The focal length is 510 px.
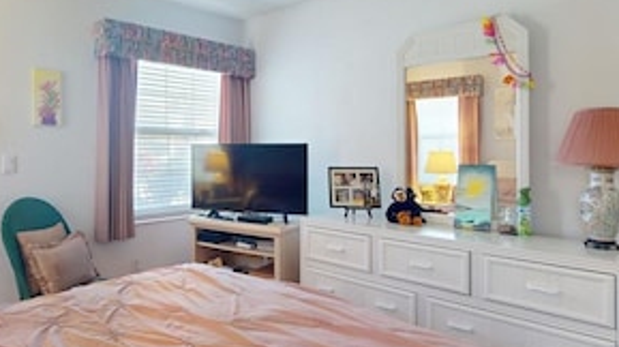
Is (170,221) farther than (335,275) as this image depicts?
Yes

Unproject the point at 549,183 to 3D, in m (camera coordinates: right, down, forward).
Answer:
(1.17, 0.04, 2.86)

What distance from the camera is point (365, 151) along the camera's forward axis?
3.54 meters

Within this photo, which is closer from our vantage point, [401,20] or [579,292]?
[579,292]

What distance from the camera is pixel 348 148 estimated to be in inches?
143

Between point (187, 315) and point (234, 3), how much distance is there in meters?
2.80

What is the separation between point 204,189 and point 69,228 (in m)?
0.96

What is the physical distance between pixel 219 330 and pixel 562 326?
1.57m

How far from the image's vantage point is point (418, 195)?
10.6ft

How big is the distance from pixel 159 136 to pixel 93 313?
2.26 metres

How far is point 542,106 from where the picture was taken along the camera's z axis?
2.87 m

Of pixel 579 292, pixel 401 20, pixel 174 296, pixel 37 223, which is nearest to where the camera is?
pixel 174 296

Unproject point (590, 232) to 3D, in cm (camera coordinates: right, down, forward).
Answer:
(118, 25, 252)

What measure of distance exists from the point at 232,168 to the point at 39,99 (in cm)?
135

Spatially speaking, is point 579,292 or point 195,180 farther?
point 195,180

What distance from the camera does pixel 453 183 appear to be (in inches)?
122

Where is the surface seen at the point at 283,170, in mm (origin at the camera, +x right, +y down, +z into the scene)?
(-212, -28, 3407)

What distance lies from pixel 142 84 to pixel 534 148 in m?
2.50

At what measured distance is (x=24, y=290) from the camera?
262 centimetres

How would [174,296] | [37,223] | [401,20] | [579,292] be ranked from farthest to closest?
1. [401,20]
2. [37,223]
3. [579,292]
4. [174,296]

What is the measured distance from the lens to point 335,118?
368 cm

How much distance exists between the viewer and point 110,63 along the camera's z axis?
3166 millimetres

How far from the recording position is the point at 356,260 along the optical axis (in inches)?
117
